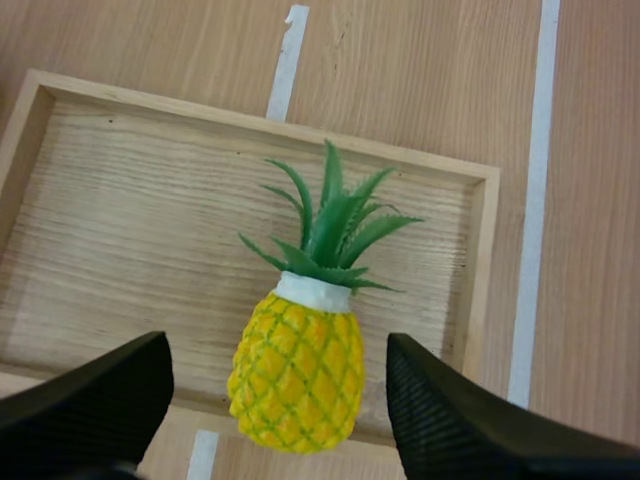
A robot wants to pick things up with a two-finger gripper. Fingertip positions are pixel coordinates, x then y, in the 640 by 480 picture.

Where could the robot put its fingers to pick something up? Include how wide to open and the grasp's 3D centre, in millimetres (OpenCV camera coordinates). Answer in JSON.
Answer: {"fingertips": [[240, 266], [385, 320]], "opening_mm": 73, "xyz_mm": [-4, 24, 183]}

